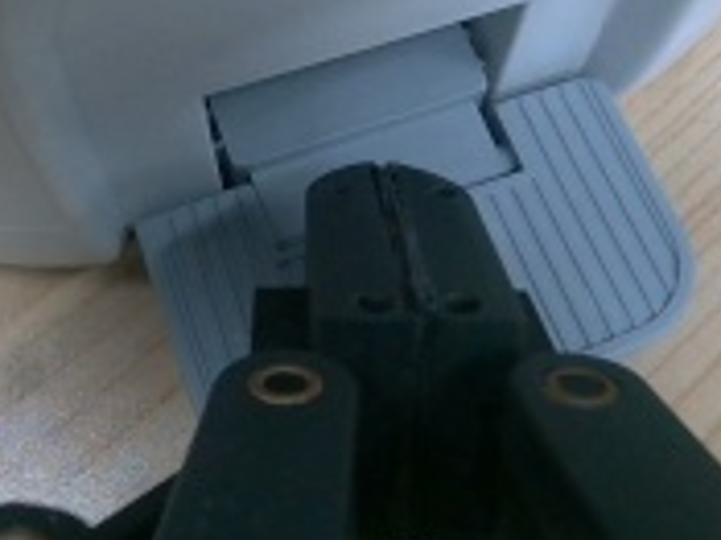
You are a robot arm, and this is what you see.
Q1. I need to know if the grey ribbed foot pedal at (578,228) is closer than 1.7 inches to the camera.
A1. No

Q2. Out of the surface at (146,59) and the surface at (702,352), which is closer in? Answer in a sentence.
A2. The surface at (146,59) is in front.

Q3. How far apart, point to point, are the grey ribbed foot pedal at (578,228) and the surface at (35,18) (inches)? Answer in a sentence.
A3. They're about 2.5 inches apart.

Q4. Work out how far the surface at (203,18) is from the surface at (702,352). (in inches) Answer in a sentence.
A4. I get 3.5 inches.

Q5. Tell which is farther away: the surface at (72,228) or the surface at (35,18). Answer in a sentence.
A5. I'd go with the surface at (72,228).

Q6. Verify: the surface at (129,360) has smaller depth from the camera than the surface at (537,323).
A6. No

